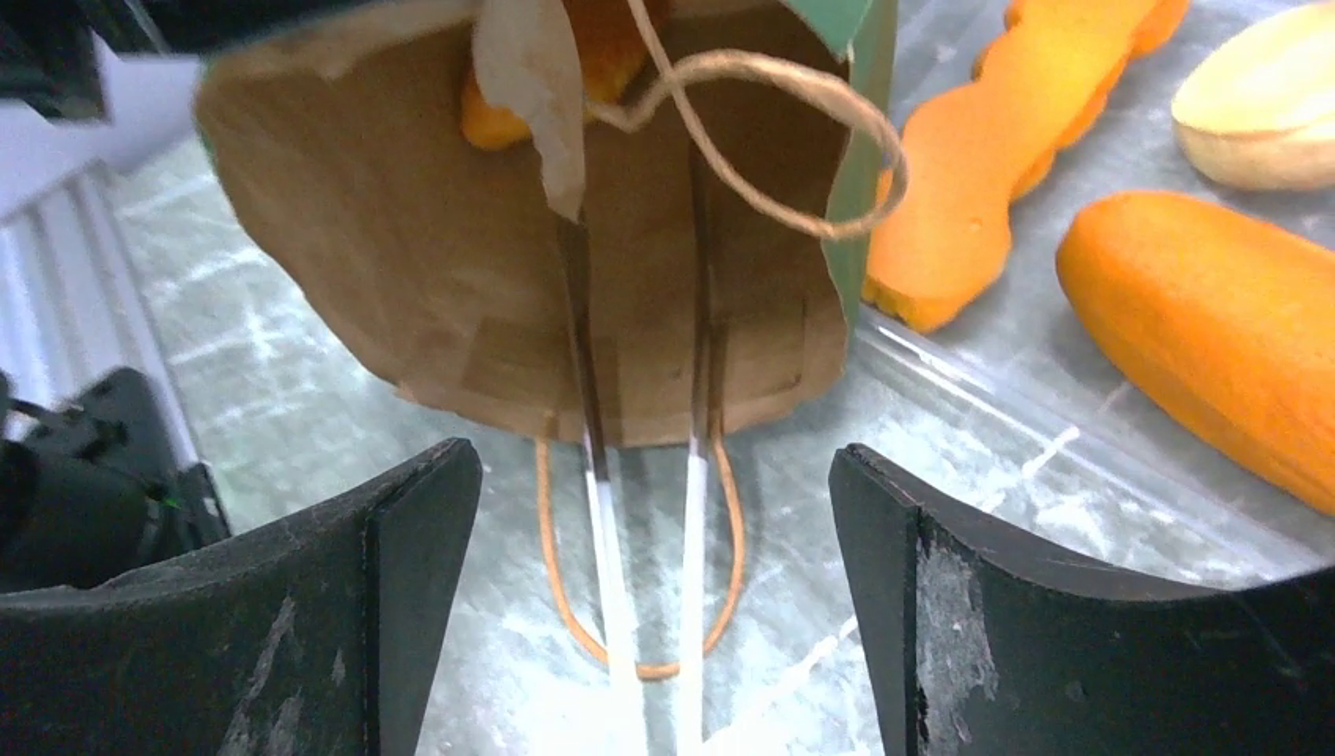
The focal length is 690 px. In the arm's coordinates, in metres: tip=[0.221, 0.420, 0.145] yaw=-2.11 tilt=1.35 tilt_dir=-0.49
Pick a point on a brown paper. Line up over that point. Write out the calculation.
Brown paper: at (400, 219)
Where the gripper would land: (733, 578)
Gap right in the picture: about -0.125 m
Gap up in the picture: about 0.134 m
Picture right, in the arm's axes = (cos(yaw), sin(yaw)) = (cos(-2.11), sin(-2.11)) = (-0.513, -0.858)
Picture up, in the arm's axes = (-sin(yaw), cos(yaw)) = (0.858, -0.513)
Move = gap right * picture right + gap up * picture up = -0.125 * (-0.513, -0.858) + 0.134 * (0.858, -0.513) = (0.179, 0.039) m
New position = tip + move = (0.221, 0.420) + (0.179, 0.039) = (0.400, 0.459) m
Length of the move = sqrt(0.179^2 + 0.039^2) = 0.183 m
Already lined up (within 0.02 m)? 0.183 >= 0.02, so no
